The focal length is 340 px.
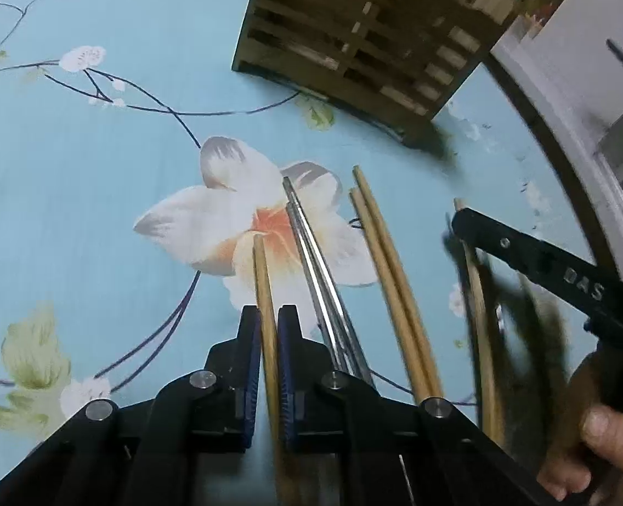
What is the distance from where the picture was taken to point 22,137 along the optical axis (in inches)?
4.57

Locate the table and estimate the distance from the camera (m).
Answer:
(62, 177), 0.120 m

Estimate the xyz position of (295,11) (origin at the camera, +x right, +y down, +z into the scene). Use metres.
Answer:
(-0.005, -0.141, 0.163)

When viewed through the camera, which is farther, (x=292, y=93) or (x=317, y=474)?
(x=292, y=93)

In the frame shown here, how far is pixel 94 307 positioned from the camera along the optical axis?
4.22 inches

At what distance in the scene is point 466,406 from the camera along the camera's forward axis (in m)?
0.160

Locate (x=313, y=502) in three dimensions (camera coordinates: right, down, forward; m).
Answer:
(0.005, 0.100, 0.109)

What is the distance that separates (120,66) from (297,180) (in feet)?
0.437

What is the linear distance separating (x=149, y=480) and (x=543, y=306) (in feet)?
0.955

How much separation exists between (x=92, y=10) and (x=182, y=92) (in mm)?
138

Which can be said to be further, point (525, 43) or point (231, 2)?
point (525, 43)

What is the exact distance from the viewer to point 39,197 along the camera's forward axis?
0.366 ft

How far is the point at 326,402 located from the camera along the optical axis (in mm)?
76

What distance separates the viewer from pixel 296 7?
6.31 inches

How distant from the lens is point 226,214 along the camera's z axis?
0.149 metres

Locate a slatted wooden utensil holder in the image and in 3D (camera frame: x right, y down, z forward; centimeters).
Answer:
[353,29], at (2.9, -13.1, 16.9)

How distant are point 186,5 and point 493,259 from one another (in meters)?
0.322

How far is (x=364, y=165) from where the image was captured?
20.4 centimetres
